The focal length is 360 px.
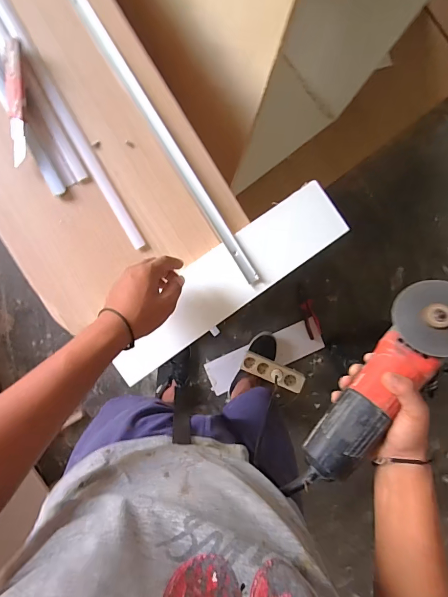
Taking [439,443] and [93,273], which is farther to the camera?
[439,443]

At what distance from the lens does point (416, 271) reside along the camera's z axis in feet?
4.66

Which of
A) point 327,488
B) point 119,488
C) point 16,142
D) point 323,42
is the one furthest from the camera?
point 327,488

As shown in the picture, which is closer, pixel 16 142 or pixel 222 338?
pixel 16 142

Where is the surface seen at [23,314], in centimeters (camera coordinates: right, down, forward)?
(-68.3, 5.6, 124.1)

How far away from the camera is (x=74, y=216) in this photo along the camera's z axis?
0.54m

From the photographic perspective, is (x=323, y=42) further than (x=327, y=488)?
No

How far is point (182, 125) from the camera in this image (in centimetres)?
55.9

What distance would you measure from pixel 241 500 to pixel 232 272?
0.31 m

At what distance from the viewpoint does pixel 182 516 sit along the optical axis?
0.27 meters

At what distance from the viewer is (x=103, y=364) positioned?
1.205ft

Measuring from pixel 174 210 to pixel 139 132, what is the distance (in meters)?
0.13

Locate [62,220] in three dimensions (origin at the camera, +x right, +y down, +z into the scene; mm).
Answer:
(-237, -115, 536)

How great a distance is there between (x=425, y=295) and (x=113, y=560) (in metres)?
0.39

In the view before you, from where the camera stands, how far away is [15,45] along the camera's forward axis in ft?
1.74

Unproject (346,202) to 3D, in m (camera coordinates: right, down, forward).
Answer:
(0.474, -0.374, 1.418)

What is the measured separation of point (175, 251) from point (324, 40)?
106.8 centimetres

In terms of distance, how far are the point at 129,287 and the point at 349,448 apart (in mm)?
300

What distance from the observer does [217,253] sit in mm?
533

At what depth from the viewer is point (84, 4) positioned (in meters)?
0.56

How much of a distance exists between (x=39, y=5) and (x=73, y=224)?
0.34 m

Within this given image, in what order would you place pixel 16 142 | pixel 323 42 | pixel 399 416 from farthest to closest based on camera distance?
pixel 323 42
pixel 16 142
pixel 399 416

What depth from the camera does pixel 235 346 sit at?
128.7 cm
